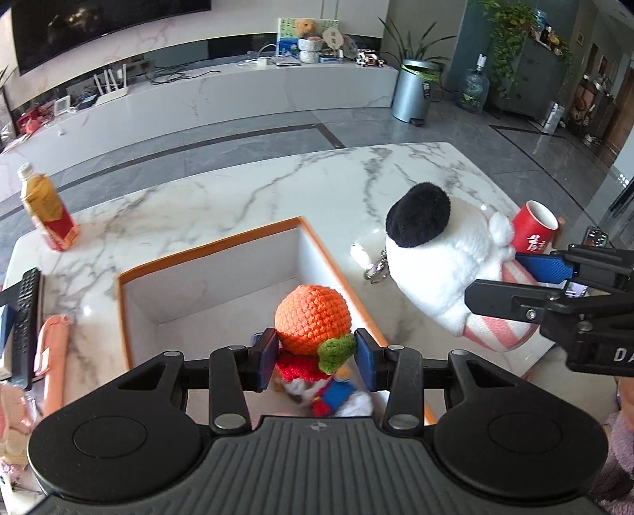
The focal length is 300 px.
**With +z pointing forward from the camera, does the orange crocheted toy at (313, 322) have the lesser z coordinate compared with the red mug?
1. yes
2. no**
1

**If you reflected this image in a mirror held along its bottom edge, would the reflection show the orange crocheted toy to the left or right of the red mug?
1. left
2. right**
1

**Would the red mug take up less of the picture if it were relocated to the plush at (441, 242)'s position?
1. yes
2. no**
2

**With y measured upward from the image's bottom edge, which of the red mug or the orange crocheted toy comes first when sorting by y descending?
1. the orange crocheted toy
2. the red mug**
2

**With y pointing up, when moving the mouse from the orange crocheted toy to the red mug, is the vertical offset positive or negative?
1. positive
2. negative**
1

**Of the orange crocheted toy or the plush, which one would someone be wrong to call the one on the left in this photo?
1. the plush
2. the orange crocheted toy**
1

